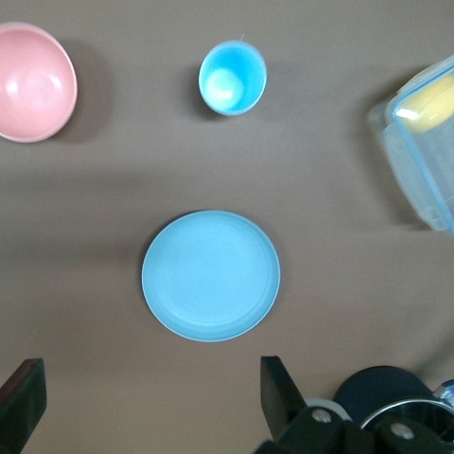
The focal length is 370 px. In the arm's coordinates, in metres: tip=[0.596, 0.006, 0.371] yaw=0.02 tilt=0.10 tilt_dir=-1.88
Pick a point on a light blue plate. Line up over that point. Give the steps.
Light blue plate: pixel (211, 275)
Where the gripper would land: (176, 214)
Offset right in the image ≈ 0.051 m
Offset up in the image ≈ -0.094 m
Image right, in the arm's axes = (cos(yaw), sin(yaw)) = (cos(0.02), sin(0.02)) = (1.000, 0.020)
Image up, in the arm's axes = (-sin(yaw), cos(yaw)) = (-0.020, 1.000)
Move = offset right × image right + offset up × image up = 0.051 × (1.000, 0.020) + (-0.094) × (-0.020, 1.000) = (0.053, -0.093) m
Goal = tip + move = (0.596, 0.006) + (0.053, -0.093) = (0.649, -0.087) m
Distance to move = √(0.053² + (-0.093)²) = 0.107 m
Lined up before moving (within 0.02 m)? 0.107 ≥ 0.02, so no
